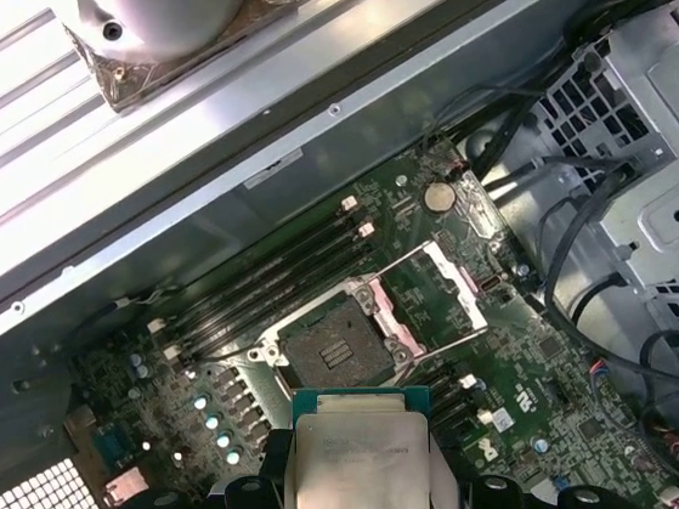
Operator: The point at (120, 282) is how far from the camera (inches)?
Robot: Close to 9.8 in.
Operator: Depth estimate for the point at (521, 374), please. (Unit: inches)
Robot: Roughly 12.4 in.
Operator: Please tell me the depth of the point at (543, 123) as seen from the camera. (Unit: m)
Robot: It's roughly 0.336 m from the lens.
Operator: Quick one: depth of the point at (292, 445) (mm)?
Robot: 144 mm.
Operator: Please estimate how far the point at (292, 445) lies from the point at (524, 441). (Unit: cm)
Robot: 22.4 cm or so.
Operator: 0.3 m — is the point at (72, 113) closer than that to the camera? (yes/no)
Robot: no
